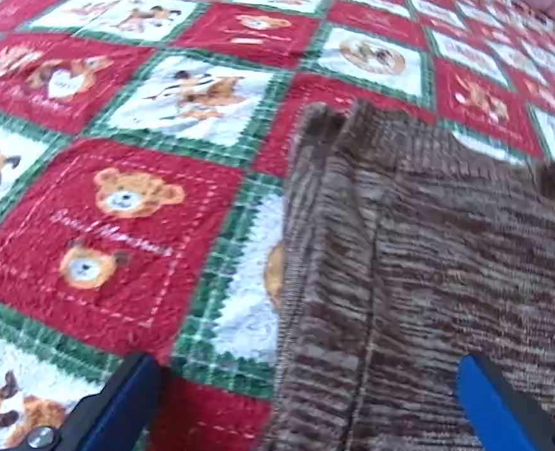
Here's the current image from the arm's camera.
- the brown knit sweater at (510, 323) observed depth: 12.6 cm.
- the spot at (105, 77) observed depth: 21.2 cm.
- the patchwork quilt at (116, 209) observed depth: 15.1 cm.
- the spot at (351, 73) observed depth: 24.5 cm.
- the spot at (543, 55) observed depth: 47.0 cm.
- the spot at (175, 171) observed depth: 17.0 cm.
